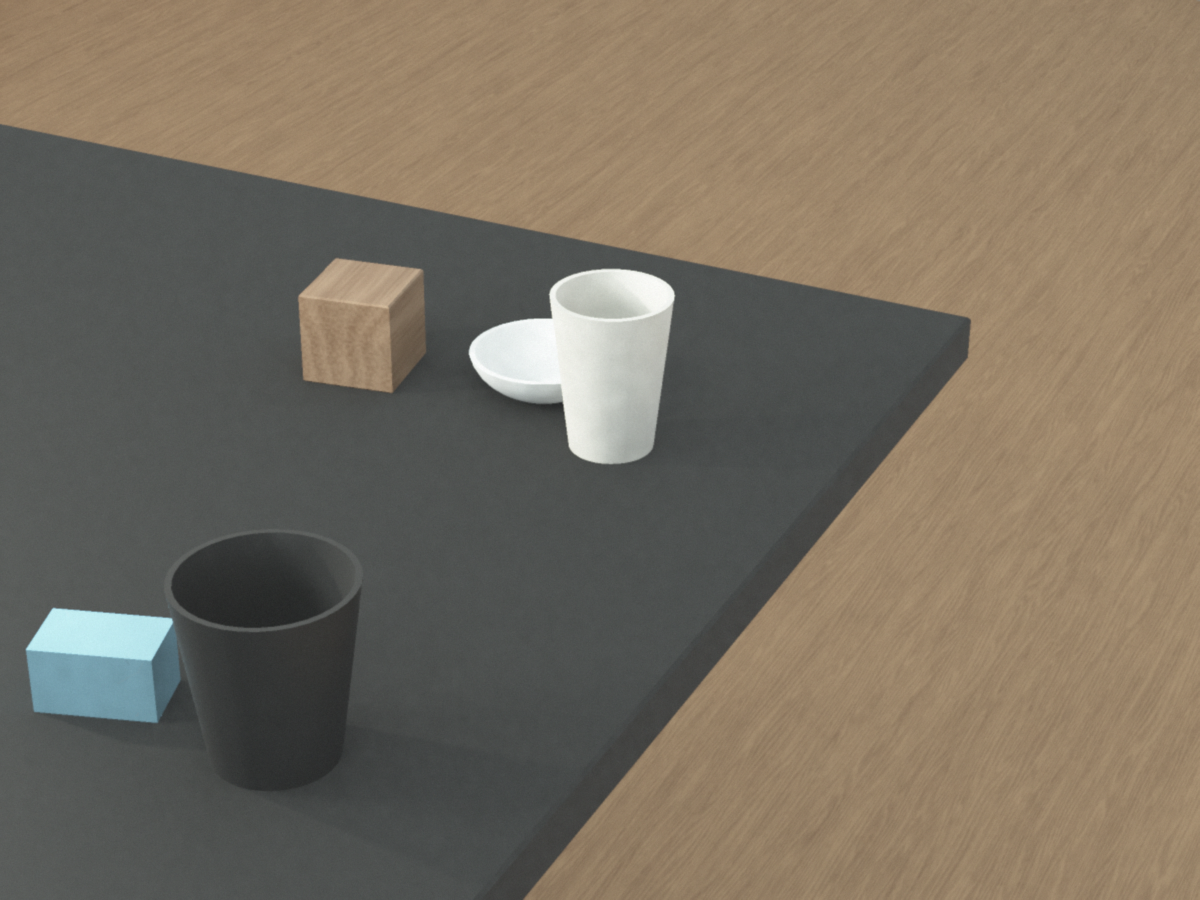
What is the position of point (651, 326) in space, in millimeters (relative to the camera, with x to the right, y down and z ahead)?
(27, -65, 1289)

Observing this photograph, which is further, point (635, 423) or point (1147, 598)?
point (1147, 598)

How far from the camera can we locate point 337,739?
107.4 centimetres

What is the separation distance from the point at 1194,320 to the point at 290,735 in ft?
7.932

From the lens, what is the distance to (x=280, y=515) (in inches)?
50.35

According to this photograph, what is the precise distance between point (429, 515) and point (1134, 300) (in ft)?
7.245

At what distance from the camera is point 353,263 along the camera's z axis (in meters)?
1.429

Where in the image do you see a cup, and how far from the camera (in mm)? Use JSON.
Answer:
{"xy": [611, 360], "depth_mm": 1292}

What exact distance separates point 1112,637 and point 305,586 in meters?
1.633

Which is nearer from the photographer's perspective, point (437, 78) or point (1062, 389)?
point (1062, 389)

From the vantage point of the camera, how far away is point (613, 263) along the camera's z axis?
1.566 m

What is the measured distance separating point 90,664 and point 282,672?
0.399ft

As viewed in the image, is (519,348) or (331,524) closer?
(331,524)

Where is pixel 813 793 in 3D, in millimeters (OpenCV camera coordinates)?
(204, 328, 2328)

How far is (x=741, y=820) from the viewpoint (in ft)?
7.515

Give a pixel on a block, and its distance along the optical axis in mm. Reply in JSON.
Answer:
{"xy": [103, 665], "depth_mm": 1101}

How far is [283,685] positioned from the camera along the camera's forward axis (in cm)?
103.2

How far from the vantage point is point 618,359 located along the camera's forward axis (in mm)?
1292

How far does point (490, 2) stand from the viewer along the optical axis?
4449 millimetres
